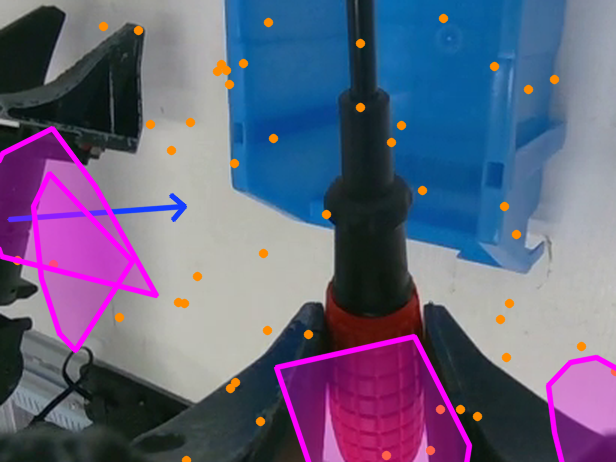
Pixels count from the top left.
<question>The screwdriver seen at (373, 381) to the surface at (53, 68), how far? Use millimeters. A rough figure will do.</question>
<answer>546 mm</answer>
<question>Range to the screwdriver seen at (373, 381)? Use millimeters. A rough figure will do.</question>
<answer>137 mm</answer>
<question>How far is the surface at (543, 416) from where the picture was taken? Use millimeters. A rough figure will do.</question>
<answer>78 mm</answer>
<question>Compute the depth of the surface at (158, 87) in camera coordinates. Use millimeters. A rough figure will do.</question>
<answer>533 mm</answer>
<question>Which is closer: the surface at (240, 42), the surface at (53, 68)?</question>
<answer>the surface at (240, 42)</answer>
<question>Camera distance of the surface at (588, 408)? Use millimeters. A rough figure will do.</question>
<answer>393 mm</answer>
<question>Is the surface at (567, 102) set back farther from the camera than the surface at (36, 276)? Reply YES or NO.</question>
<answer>NO</answer>
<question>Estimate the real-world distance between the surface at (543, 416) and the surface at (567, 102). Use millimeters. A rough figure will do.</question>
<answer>308 mm</answer>
